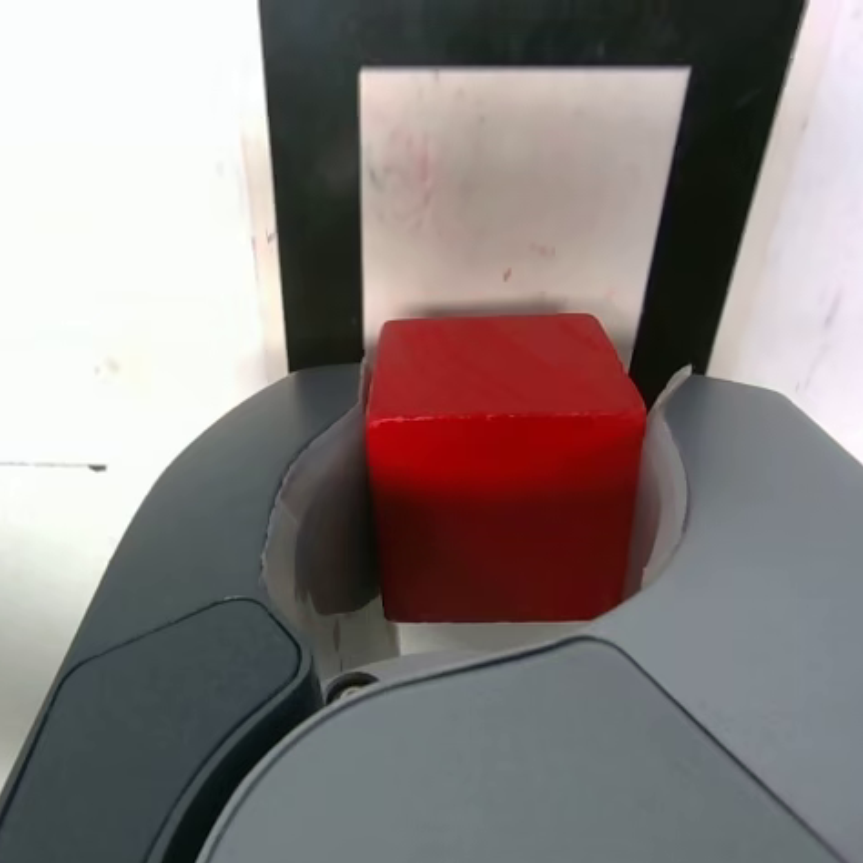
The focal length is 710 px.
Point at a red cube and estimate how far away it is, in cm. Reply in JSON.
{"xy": [507, 419], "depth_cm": 10.4}
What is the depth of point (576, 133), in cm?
13.8
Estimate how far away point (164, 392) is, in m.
0.173
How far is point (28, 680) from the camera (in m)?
0.235
